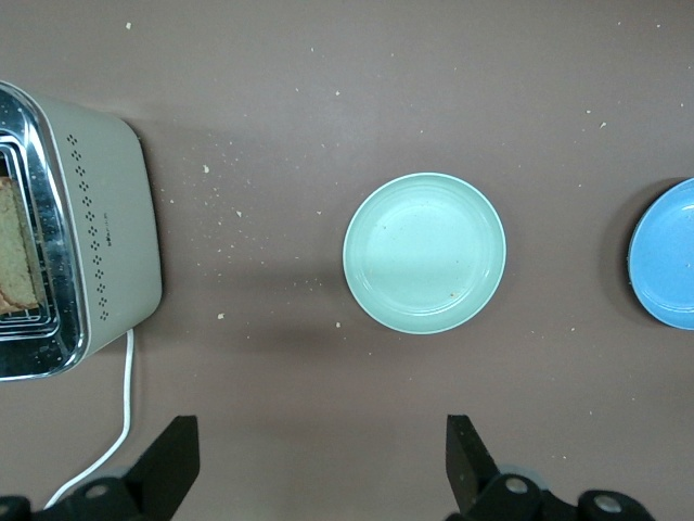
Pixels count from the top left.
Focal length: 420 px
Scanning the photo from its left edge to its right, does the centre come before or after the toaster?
after
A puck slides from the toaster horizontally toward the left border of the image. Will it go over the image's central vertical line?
no
